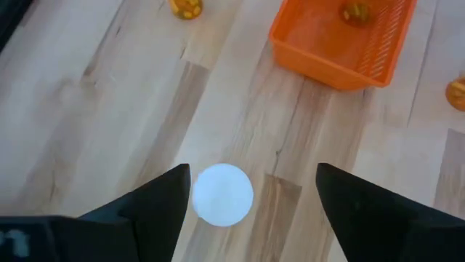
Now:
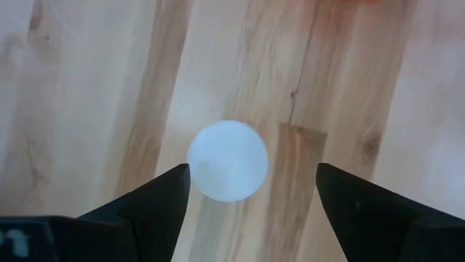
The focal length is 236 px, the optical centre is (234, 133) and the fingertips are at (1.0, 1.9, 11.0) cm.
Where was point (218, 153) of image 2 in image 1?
[216, 186]
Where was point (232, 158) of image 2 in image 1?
[226, 192]
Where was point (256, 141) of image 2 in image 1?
[246, 181]
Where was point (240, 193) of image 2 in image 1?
[229, 220]
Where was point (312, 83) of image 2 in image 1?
[293, 146]
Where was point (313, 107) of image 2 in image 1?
[292, 164]
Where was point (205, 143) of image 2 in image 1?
[207, 177]
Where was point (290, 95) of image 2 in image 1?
[275, 153]
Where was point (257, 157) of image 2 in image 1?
[244, 193]
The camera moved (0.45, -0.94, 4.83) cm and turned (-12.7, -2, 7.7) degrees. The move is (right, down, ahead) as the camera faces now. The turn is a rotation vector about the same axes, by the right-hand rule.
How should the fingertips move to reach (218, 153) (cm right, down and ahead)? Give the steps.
Same point in image 1: (216, 186)
Lens distortion: small
Without the rotation = (216, 186) rotated by (12.7, 2, -7.7) degrees = (228, 134)
Shift in y = 134 - 153 = -19 px
Pixels from centre = 134 - 133 = 1 px
Depth = (focal length * move down - pixels from centre * move ahead) / shift = (236 * (-0.94) - 1 * 4.83) / (-19) = (-221.84 - 4.83) / (-19) = -226.67 / (-19) = 11.9 cm
Right of the camera = (x - centre x) * depth / focal length = (218 - 234) * 11.9 / 236 = -0.8 cm
Down from the camera = (y - centre y) * depth / focal length = (153 - 133) * 11.9 / 236 = 1.0 cm
Offset = (right, down, depth) - fingertips = (-0.8, 1.0, 11.9) - (1.0, 1.9, 11.0) = (-1.8, -0.9, 0.9) cm
Would the fingertips close on that exact spot? maybe
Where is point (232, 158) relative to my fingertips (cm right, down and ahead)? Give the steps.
Same point in image 1: (226, 192)
Lens distortion: small
Without the rotation = (226, 192) rotated by (12.7, 2, -7.7) degrees = (239, 139)
Shift in y = 139 - 158 = -19 px
Pixels from centre = 139 - 133 = 6 px
Depth = (focal length * move down - pixels from centre * move ahead) / shift = (236 * (-0.94) - 6 * 4.83) / (-19) = (-221.84 - 28.98) / (-19) = -250.82 / (-19) = 13.2 cm
Right of the camera = (x - centre x) * depth / focal length = (232 - 234) * 13.2 / 236 = -0.1 cm
Down from the camera = (y - centre y) * depth / focal length = (158 - 133) * 13.2 / 236 = 1.4 cm
Offset = (right, down, depth) - fingertips = (-0.1, 1.4, 13.2) - (1.0, 1.9, 11.0) = (-1.1, -0.5, 2.2) cm
Would the fingertips close on that exact spot? no
